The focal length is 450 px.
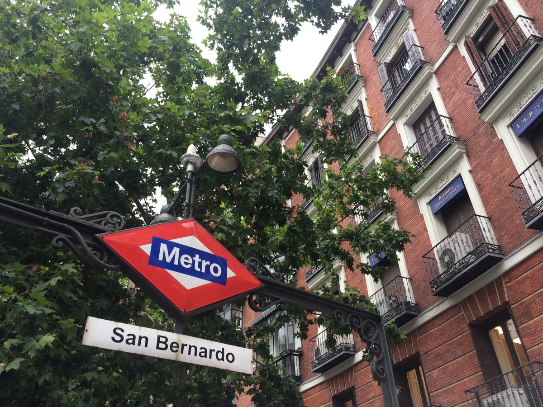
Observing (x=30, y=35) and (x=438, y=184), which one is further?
(x=438, y=184)

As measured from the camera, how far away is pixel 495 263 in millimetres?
10297

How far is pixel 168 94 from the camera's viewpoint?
1064 cm

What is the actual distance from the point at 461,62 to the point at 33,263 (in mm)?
12466

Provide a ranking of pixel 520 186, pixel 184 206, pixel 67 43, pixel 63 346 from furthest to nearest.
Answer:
pixel 520 186
pixel 67 43
pixel 63 346
pixel 184 206

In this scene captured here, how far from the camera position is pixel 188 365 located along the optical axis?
29.8ft

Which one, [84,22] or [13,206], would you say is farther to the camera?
[84,22]

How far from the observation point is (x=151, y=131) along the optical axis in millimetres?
8992

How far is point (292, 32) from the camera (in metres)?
10.4

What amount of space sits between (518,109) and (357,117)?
888 cm

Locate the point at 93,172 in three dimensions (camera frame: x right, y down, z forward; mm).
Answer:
(-2890, -503, 7238)

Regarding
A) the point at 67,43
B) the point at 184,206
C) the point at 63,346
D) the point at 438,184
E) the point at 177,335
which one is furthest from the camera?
the point at 438,184

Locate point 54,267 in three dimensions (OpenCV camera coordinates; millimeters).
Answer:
(-3560, 1045, 7332)

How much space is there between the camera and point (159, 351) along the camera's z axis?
331cm

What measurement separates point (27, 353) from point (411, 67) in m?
14.4

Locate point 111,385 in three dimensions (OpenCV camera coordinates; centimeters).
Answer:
(-253, 286, 703)

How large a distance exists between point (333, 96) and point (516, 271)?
6.01 metres

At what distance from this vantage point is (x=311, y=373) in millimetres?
16578

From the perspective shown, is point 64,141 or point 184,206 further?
point 64,141

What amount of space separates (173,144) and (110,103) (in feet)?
4.75

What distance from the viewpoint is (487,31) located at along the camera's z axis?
41.7 feet

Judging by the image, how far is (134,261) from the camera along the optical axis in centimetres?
354

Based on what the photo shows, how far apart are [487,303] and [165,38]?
31.4ft
